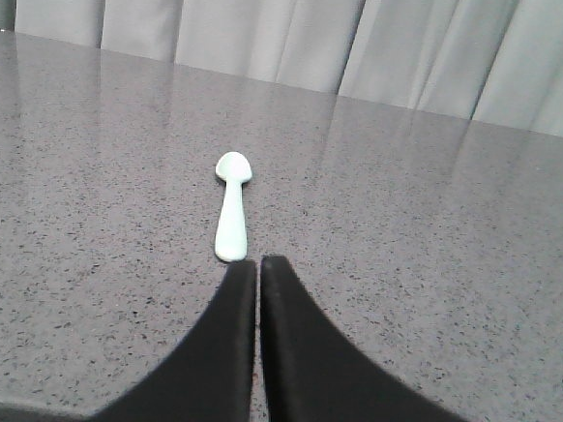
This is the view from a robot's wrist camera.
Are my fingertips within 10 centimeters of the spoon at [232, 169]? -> no
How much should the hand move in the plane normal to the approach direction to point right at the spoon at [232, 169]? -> 1.4 centimeters left and 8.3 centimeters down
